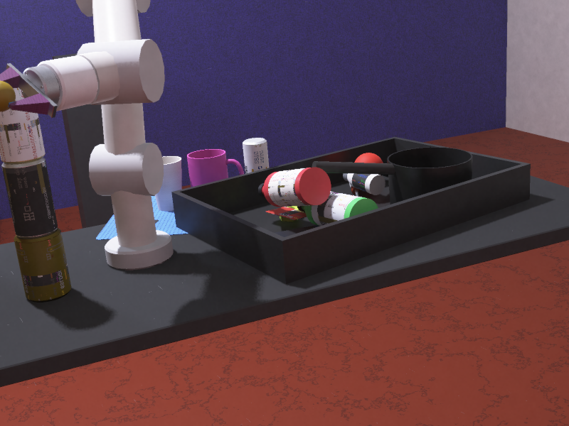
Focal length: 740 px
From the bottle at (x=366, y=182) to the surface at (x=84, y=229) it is 0.6 meters.
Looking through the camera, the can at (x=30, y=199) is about 1.2 meters away.
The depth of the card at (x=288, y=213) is 1.5 meters.
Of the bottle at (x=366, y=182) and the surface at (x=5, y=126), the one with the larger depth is the bottle at (x=366, y=182).
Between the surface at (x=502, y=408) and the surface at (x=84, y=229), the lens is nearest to the surface at (x=84, y=229).
